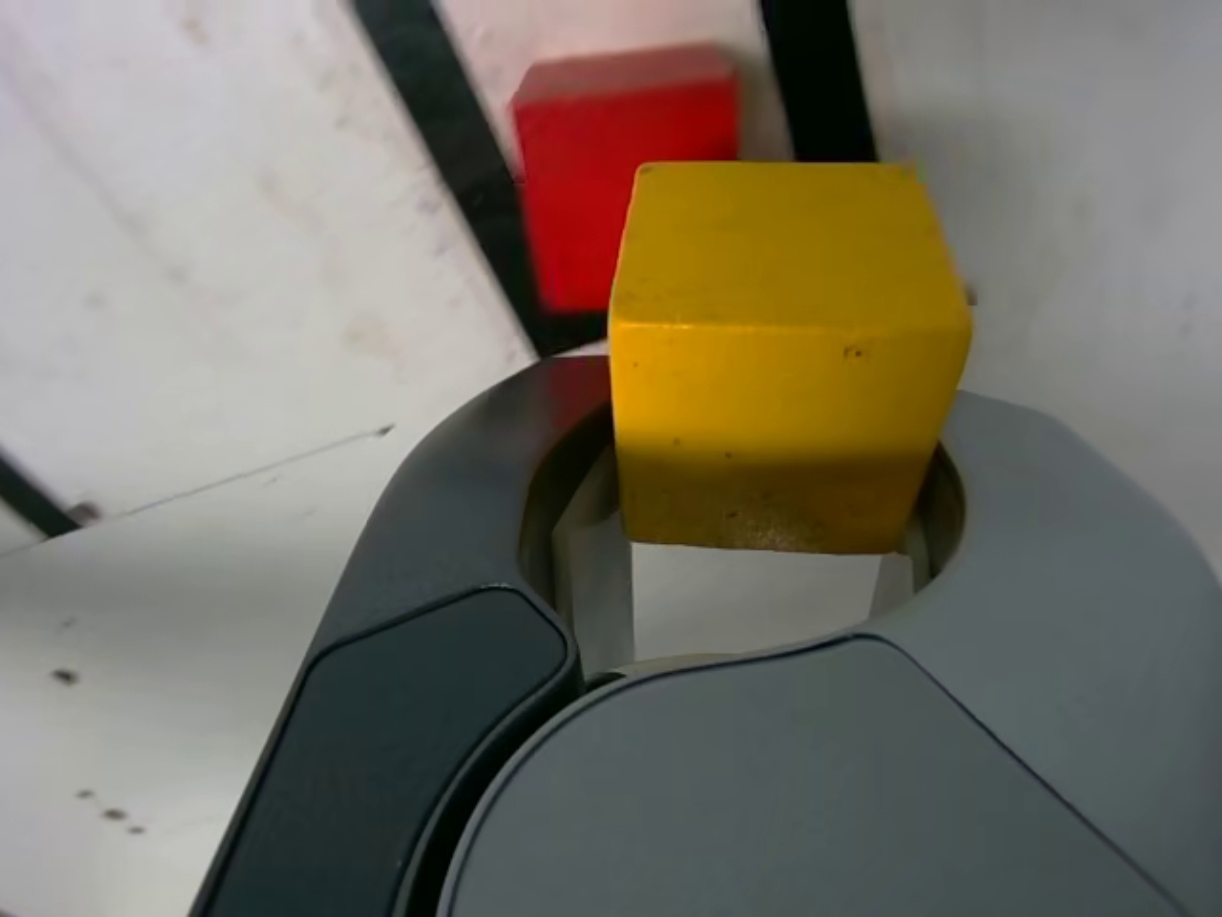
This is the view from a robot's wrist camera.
> If this image were projected onto a thin screen and watched from in front of the screen, would the red cube @ 600,115 appear to the left or right of the solid yellow cube @ 791,323?
left
> If image x increased to the left instead, would the x of the red cube @ 600,115 minus the x of the solid yellow cube @ 791,323 be negative or positive?
positive
> Stretching a string straight from the camera to each, which of the red cube @ 600,115 or the solid yellow cube @ 791,323 needs more string?
the red cube
